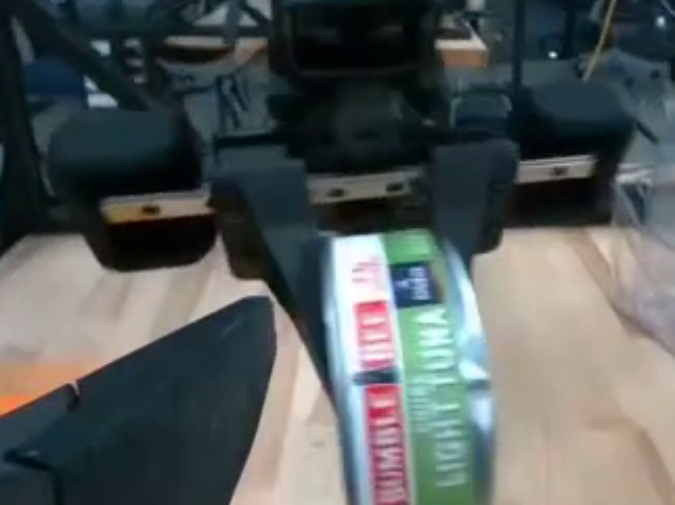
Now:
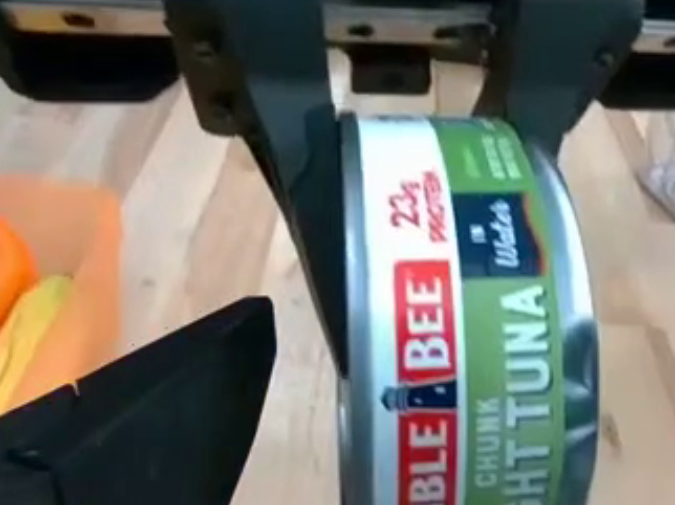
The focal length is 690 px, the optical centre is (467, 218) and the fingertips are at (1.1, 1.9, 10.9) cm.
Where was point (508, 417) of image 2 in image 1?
[431, 386]
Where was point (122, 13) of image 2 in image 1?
[179, 202]
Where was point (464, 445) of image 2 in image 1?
[405, 405]
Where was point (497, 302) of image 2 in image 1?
[416, 319]
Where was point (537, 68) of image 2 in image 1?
[449, 198]
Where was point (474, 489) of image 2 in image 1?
[416, 434]
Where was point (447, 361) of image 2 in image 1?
[390, 355]
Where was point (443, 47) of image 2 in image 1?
[394, 197]
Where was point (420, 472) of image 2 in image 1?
[381, 424]
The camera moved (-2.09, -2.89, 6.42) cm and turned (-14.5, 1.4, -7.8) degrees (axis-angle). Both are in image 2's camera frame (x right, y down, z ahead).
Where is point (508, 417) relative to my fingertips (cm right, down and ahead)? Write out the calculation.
In image 1: (431, 386)
Lens distortion: small
Without the rotation = (431, 386) rotated by (14.5, -1.4, 7.8) degrees = (405, 201)
Shift in y = 201 - 417 = -216 px
Pixels from centre = 201 - 218 = -17 px
Depth = (focal length × move down - pixels from centre × move ahead) / shift = (690 × (-2.89) - (-17) × 6.42) / (-216) = (-1994.1 - (-109.14)) / (-216) = -1884.96 / (-216) = 8.7 cm
Right of the camera = (x - centre x) × depth / focal length = (508 - 467) × 8.7 / 690 = 0.5 cm
Down from the camera = (y - centre y) × depth / focal length = (417 - 218) × 8.7 / 690 = 2.5 cm
Offset = (right, down, depth) - fingertips = (0.5, 2.5, 8.7) - (1.1, 1.9, 10.9) = (-0.6, 0.6, -2.2) cm
Is that point where the fingertips would close? yes
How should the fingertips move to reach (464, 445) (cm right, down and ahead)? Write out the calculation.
In image 1: (405, 405)
Lens distortion: small
Without the rotation = (405, 405) rotated by (14.5, -1.4, 7.8) degrees = (378, 216)
Shift in y = 216 - 445 = -229 px
Pixels from centre = 216 - 218 = -2 px
Depth = (focal length × move down - pixels from centre × move ahead) / shift = (690 × (-2.89) - (-2) × 6.42) / (-229) = (-1994.1 - (-12.84)) / (-229) = -1981.26 / (-229) = 8.7 cm
Right of the camera = (x - centre x) × depth / focal length = (464 - 467) × 8.7 / 690 = 0.0 cm
Down from the camera = (y - centre y) × depth / focal length = (445 - 218) × 8.7 / 690 = 2.9 cm
Offset = (right, down, depth) - fingertips = (0.0, 2.9, 8.7) - (1.1, 1.9, 10.9) = (-1.1, 1.0, -2.2) cm
Is that point where the fingertips would close? yes
